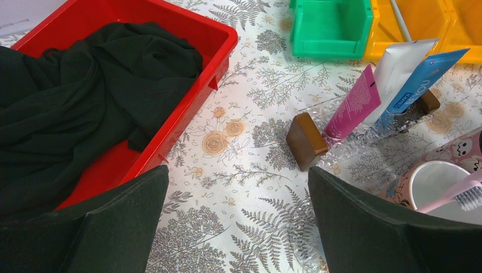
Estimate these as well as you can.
<question>How far are the pincers' tips from the brown block located at x=308, y=146?
1) 11.1 centimeters 2) 6.9 centimeters 3) 17.8 centimeters</question>
<answer>3) 17.8 centimeters</answer>
<question>How far are the pincers' tips from the mug located at x=419, y=187?
1) 47.5 centimeters 2) 86.1 centimeters 3) 26.3 centimeters</question>
<answer>3) 26.3 centimeters</answer>
